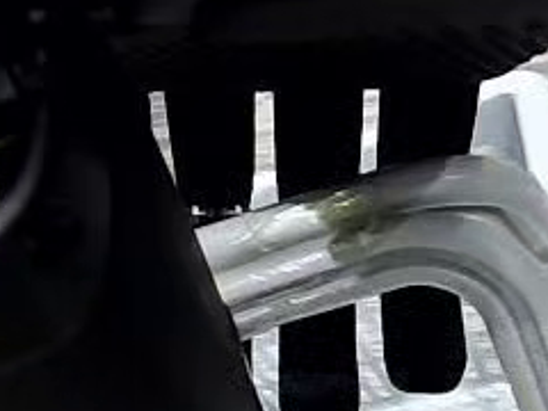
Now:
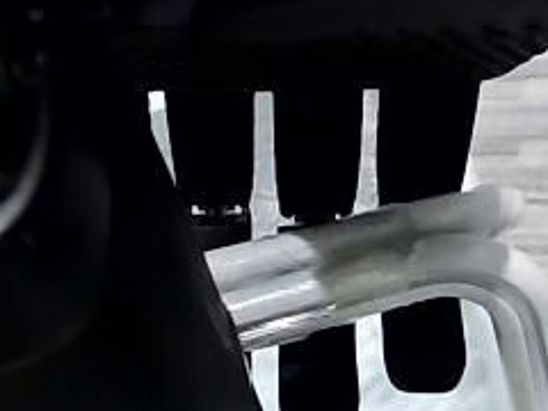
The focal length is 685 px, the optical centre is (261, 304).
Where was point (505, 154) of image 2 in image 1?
hidden
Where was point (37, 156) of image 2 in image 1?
on the gripper
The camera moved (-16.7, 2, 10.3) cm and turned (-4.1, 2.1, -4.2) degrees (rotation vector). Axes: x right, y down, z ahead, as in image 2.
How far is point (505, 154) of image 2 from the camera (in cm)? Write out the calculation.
Same point in image 1: hidden, so can't triangulate
Depth: about 82.6 cm
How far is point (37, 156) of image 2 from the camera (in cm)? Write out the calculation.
Same point in image 1: it moves with the camera, so can't triangulate
Depth: about 5.3 cm
